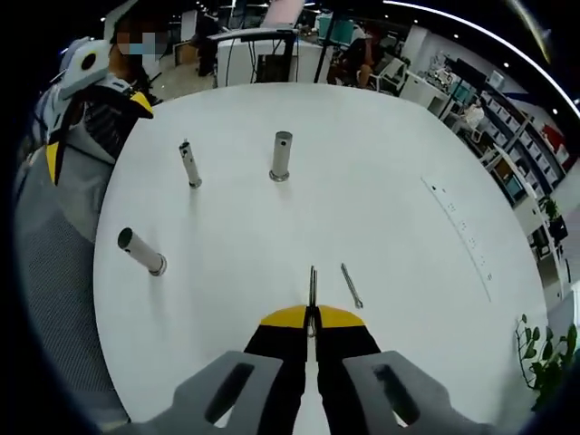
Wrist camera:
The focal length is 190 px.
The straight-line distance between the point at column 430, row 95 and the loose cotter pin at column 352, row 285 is three hundred sixty-one centimetres.
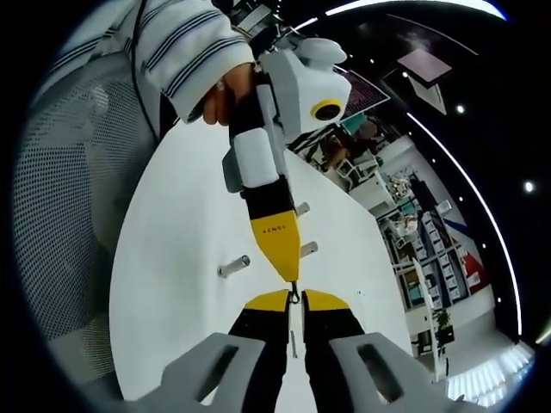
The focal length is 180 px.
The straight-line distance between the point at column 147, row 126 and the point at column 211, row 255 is twenty-three centimetres.
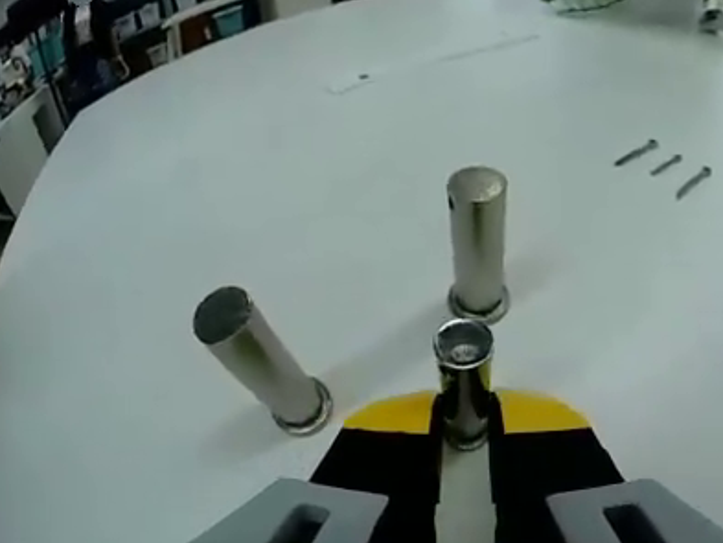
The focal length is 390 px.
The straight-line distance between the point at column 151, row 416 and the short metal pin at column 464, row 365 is fifteen centimetres.
